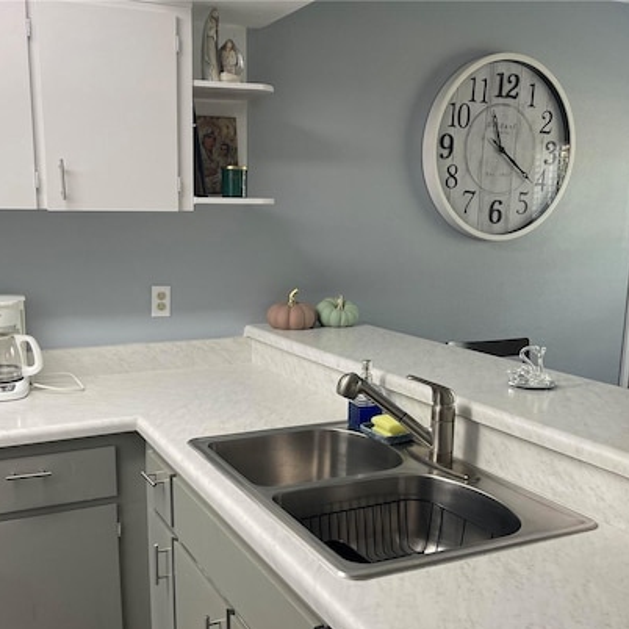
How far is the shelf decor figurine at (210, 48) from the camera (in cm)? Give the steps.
Endpoints: (211, 9), (210, 80)
Real size ≈ 22.5 cm
Size in the image = √((211 − 210)² + (80 − 9)²) = 71 px
Focal length ≈ 760 px
Distance = focal length × real size ÷ size in the image = 760 × 22.5 ÷ 71 = 240.8 cm
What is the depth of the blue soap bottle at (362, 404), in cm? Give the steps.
Endpoints: (364, 359), (364, 427)
Real size ≈ 17.1 cm
Size in the image = 427 − 359 = 68 px
Distance = focal length × real size ÷ size in the image = 760 × 17.1 ÷ 68 = 191.1 cm
